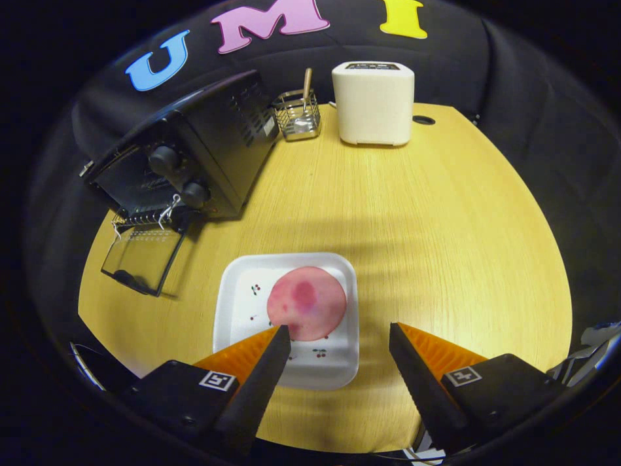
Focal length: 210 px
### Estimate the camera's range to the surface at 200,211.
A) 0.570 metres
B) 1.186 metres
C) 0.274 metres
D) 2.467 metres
C

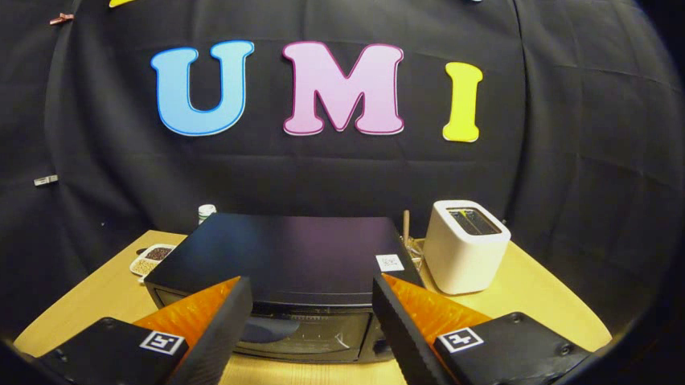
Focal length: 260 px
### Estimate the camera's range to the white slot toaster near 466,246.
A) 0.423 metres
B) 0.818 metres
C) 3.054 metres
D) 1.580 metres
A

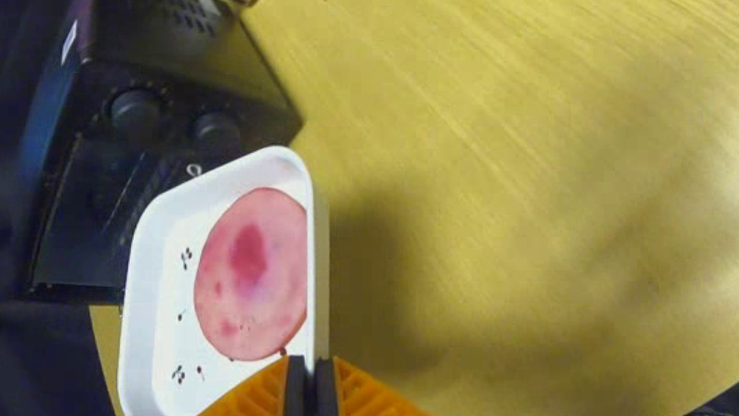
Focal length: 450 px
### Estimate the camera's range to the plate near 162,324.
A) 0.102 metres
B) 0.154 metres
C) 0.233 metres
C

